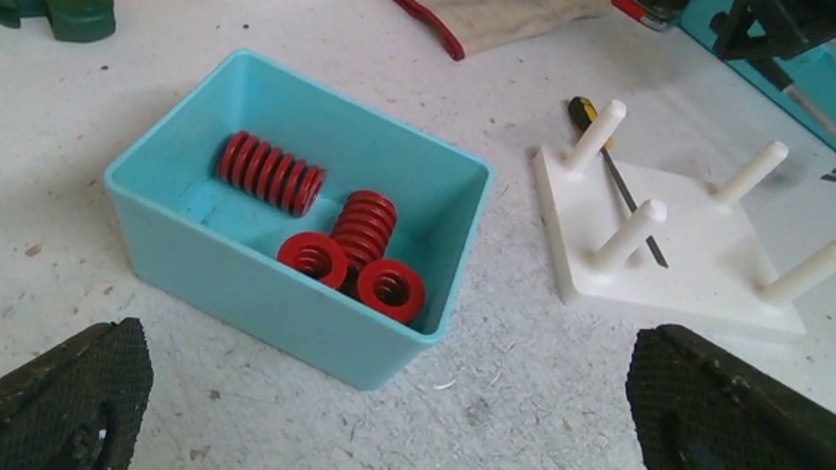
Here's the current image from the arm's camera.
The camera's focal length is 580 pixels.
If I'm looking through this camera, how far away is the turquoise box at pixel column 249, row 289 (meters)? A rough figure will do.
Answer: About 0.23 m from the camera.
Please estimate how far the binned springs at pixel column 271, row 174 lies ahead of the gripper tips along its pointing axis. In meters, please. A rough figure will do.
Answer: It's 0.20 m.
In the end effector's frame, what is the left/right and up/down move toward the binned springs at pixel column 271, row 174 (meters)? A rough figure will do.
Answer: Move 0.07 m left and 0.07 m down.
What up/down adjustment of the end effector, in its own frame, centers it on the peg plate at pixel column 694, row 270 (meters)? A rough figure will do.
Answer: Move 0.15 m down.
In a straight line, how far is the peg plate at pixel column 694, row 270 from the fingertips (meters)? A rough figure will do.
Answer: 0.33 m, roughly.
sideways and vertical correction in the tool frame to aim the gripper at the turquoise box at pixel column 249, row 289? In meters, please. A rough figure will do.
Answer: It's 0.06 m left and 0.08 m down.
